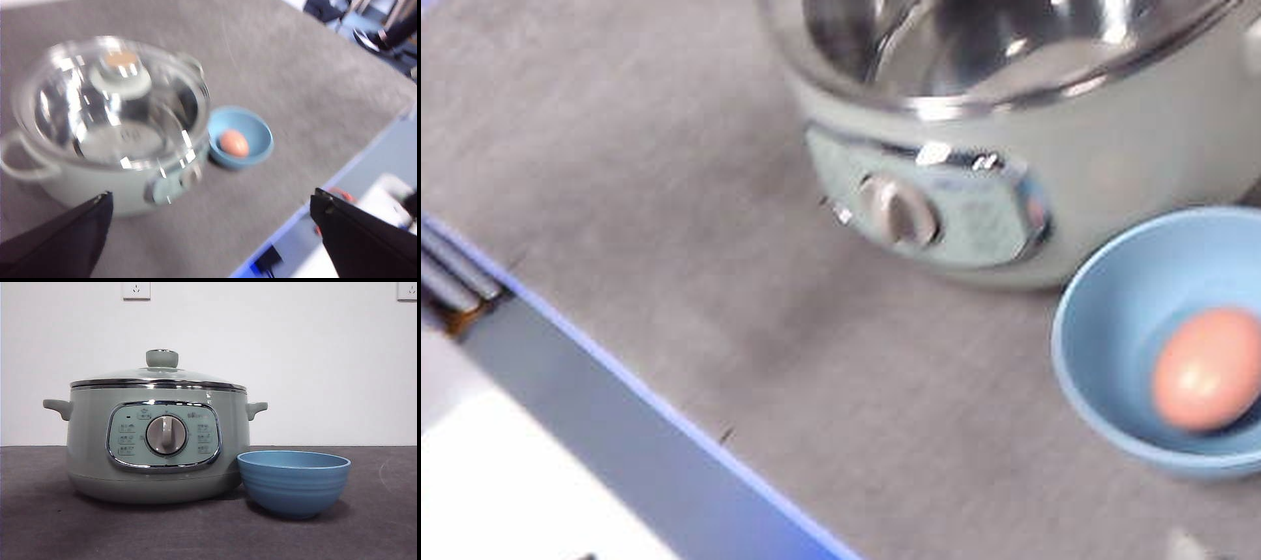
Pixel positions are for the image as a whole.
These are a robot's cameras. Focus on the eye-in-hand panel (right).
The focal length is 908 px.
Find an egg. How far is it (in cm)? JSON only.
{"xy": [1215, 367], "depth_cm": 37.0}
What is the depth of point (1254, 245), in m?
0.39
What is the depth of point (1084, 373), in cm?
39.0
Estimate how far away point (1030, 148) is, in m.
0.36
